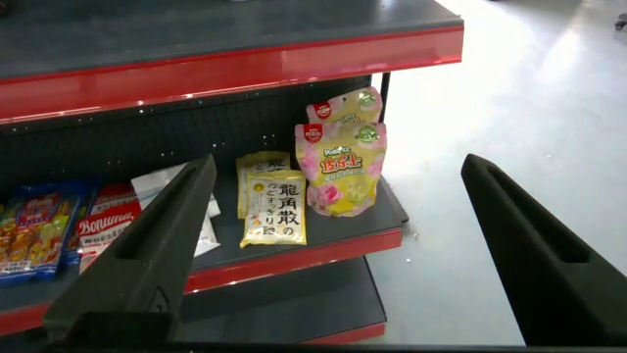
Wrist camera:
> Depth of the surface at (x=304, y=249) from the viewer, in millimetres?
656 millimetres
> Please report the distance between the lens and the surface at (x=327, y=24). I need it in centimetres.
35.8 centimetres
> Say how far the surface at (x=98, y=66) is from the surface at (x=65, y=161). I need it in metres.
0.561 metres
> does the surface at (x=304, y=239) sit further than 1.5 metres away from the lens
No
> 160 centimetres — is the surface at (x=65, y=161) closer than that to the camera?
Yes
